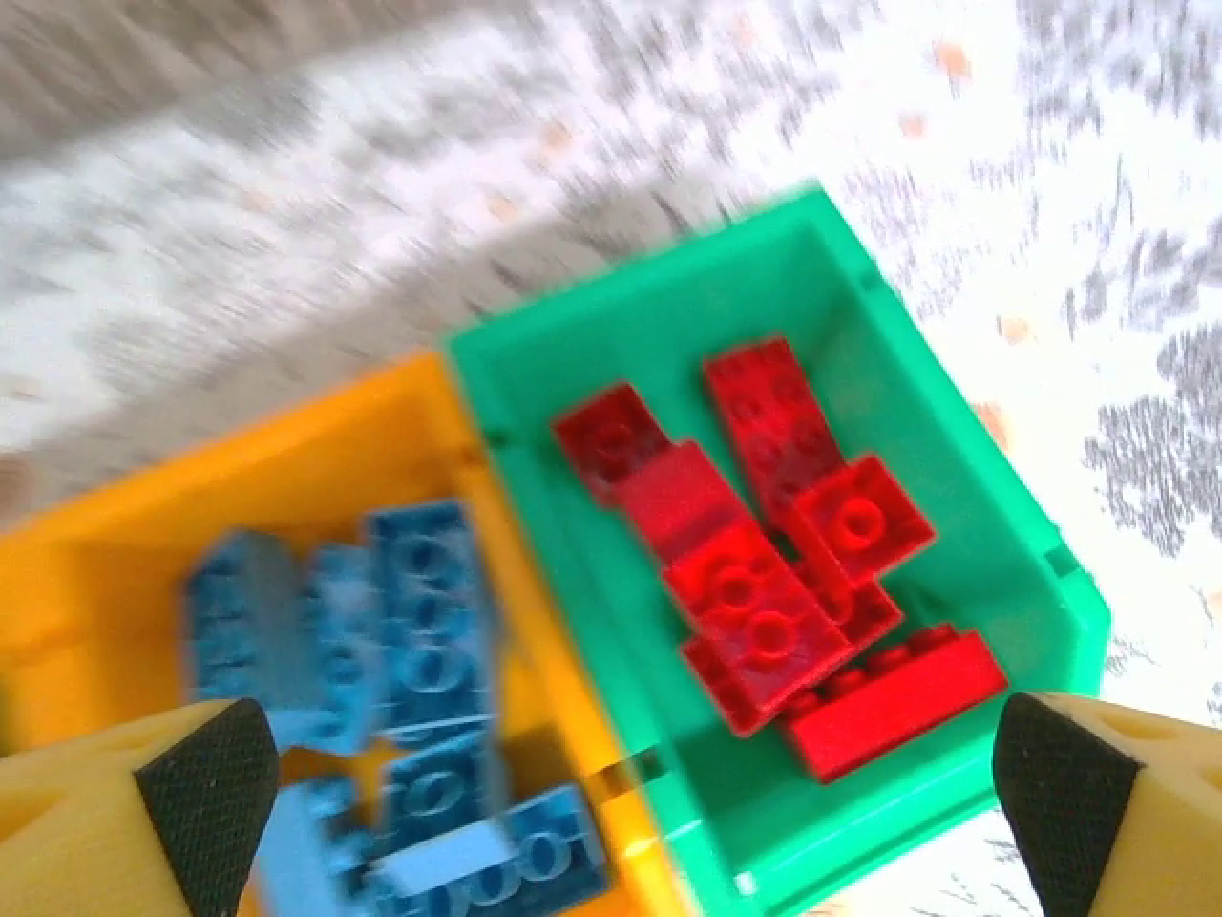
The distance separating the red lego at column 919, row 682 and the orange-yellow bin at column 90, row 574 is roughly two hundred thirty-two millimetres.
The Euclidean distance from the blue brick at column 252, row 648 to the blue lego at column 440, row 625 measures fifty-three millimetres.
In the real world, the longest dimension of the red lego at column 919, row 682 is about sixty-five millimetres.
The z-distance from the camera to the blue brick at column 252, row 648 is two hundred ten millimetres.
